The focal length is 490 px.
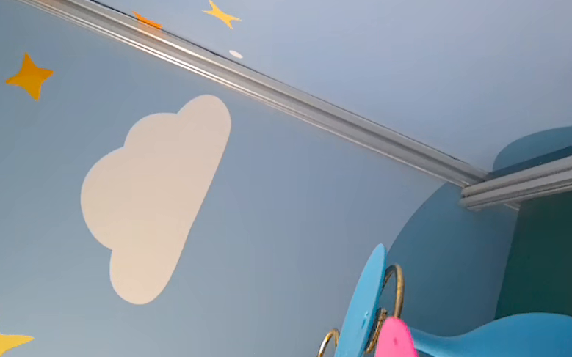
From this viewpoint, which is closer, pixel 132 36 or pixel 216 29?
pixel 216 29

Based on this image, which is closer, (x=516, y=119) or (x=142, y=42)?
(x=516, y=119)

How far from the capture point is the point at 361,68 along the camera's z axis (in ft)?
2.109

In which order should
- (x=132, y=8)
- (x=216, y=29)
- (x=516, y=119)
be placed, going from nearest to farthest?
(x=516, y=119)
(x=216, y=29)
(x=132, y=8)

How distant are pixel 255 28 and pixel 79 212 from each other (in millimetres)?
372

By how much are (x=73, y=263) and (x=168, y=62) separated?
0.312 m

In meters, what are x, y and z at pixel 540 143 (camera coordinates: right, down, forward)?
(0.351, -0.047, 0.617)

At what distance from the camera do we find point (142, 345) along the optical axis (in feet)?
2.655

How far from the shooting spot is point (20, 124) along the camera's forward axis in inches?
32.98

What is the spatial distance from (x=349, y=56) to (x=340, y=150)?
0.254 meters

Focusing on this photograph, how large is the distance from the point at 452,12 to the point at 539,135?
9.91 inches

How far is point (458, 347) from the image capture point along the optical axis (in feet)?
0.818

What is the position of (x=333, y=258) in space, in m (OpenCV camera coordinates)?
(0.088, 0.124, 0.836)

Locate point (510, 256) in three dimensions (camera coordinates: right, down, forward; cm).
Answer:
(38.6, 12.6, 78.1)

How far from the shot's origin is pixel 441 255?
0.842 metres

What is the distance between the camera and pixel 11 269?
0.814 metres

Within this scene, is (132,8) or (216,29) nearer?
(216,29)

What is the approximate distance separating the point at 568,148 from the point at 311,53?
1.190ft

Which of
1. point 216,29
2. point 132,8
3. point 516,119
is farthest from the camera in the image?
point 132,8

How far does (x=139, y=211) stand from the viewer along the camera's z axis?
83.2 cm

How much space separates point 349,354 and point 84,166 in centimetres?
66.7

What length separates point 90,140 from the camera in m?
0.840

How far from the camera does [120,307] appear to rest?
2.670 ft
